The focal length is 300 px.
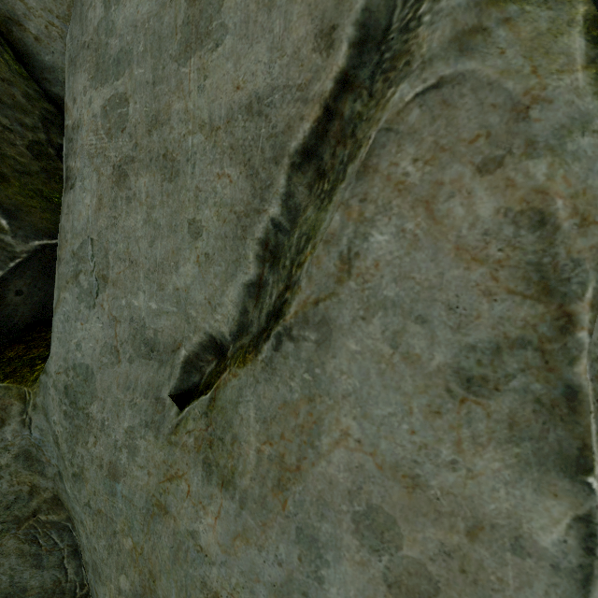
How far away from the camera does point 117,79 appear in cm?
114

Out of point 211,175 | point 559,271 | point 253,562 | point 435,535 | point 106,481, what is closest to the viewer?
point 559,271

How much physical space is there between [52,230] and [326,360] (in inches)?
77.1

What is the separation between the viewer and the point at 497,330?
607mm

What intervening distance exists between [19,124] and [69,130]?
1016mm

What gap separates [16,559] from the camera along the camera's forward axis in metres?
1.50

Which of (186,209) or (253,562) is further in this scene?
(186,209)

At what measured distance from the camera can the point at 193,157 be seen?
1.00 m

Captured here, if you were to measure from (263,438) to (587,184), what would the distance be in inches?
36.5

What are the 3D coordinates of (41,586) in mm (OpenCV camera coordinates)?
(-1349, 1505, 1566)

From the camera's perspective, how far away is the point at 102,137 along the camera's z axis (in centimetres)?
120

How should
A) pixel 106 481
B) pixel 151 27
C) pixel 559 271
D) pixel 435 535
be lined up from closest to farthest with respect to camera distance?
pixel 559 271 < pixel 435 535 < pixel 151 27 < pixel 106 481

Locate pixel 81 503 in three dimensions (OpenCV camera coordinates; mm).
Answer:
(-908, 854, 1250)

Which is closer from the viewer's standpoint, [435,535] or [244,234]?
[435,535]

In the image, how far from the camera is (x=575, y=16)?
626 mm

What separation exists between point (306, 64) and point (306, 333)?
2.40 ft

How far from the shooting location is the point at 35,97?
205 cm

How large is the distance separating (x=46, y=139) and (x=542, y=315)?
9.42 feet

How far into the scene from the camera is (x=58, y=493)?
56.2 inches

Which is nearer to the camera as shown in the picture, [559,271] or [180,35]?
[559,271]

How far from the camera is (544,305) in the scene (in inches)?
22.8

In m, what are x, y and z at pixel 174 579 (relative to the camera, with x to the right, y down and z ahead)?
(-0.39, 0.89, 0.94)

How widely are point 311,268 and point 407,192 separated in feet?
0.93
